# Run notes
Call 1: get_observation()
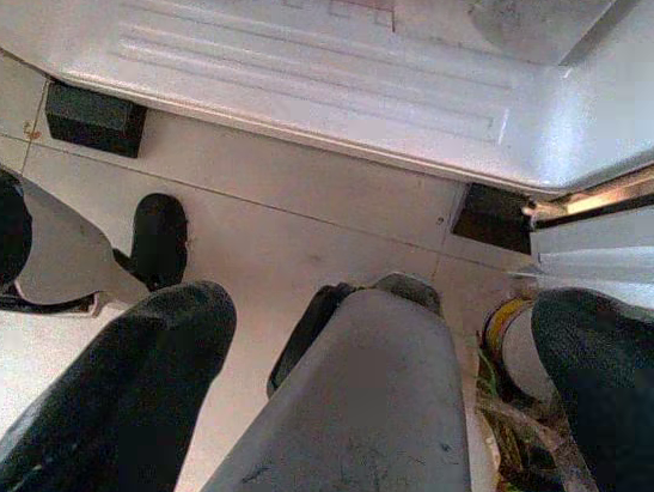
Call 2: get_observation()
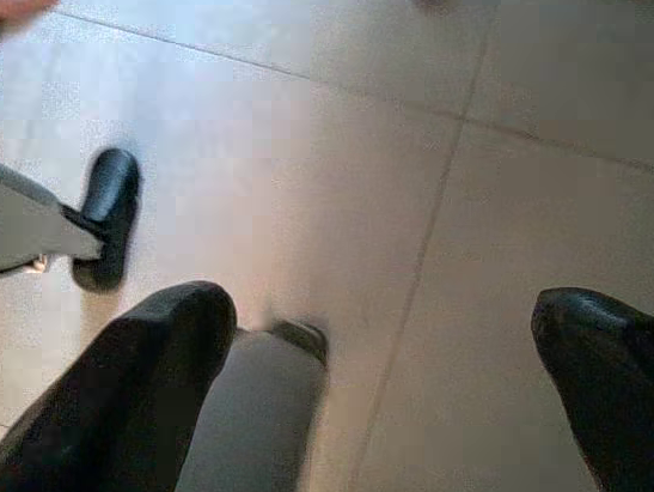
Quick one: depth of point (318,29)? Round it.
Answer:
24 in
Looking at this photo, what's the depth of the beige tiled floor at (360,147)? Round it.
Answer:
23 in
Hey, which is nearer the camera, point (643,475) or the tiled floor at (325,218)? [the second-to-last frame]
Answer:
Point (643,475)
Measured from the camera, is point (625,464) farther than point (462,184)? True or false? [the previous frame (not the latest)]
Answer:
False
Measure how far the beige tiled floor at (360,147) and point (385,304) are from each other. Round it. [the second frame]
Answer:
8 in
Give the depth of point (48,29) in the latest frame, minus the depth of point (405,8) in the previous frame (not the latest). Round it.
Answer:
9 in
